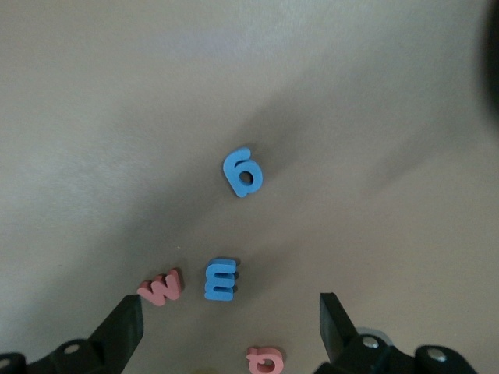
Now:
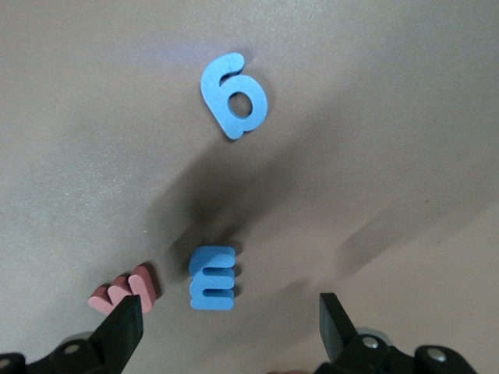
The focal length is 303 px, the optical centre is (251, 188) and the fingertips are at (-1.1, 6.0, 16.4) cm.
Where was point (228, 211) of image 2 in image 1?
[234, 238]
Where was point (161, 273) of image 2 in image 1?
[186, 274]
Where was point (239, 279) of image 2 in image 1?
[237, 281]
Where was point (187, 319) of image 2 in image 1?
[201, 306]
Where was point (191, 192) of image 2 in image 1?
[210, 225]
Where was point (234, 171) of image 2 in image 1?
[239, 215]
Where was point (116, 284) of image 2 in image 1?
[156, 280]
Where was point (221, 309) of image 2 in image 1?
[224, 300]
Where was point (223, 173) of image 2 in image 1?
[232, 216]
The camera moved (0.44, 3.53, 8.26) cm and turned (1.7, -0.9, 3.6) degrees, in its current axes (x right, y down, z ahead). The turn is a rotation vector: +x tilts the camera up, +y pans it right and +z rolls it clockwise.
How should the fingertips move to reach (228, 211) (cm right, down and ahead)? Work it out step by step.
Match in image 1: (234, 238)
Lens distortion: small
Without the rotation = (234, 238) rotated by (-1.7, 0.9, -3.6) degrees = (242, 248)
Shift in y = 248 − 211 = 37 px
Pixels from centre = 248 − 188 = 60 px
Depth = (focal length × move down − pixels from centre × move ahead) / shift = (303 × 3.53 − 60 × 8.26) / 37 = (1069.59 − 495.6) / 37 = 573.99 / 37 = 15.5 cm
Right of the camera = (x − centre x) × depth / focal length = (228 − 251) × 15.5 / 303 = -1.2 cm
Down from the camera = (y − centre y) × depth / focal length = (211 − 188) × 15.5 / 303 = 1.2 cm
Offset = (right, down, depth) − fingertips = (-1.2, 1.2, 15.5) − (-1.1, 6.0, 16.4) = (-0.1, -4.8, -0.9) cm
Between the fingers? no
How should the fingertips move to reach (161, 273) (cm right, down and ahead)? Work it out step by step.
Match in image 1: (186, 274)
Lens distortion: small
Without the rotation = (186, 274) rotated by (-1.7, 0.9, -3.6) degrees = (196, 287)
Shift in x = 196 − 161 = 35 px
Pixels from centre = 196 − 251 = -55 px
Depth = (focal length × move right − pixels from centre × move ahead) / shift = (303 × 0.44 − (-55) × 8.26) / 35 = (133.32 − (-454.3)) / 35 = 587.62 / 35 = 16.8 cm
Right of the camera = (x − centre x) × depth / focal length = (161 − 251) × 16.8 / 303 = -5.0 cm
Down from the camera = (y − centre y) × depth / focal length = (273 − 188) × 16.8 / 303 = 4.7 cm
Offset = (right, down, depth) − fingertips = (-5.0, 4.7, 16.8) − (-1.1, 6.0, 16.4) = (-3.9, -1.3, 0.4) cm
Between the fingers? maybe
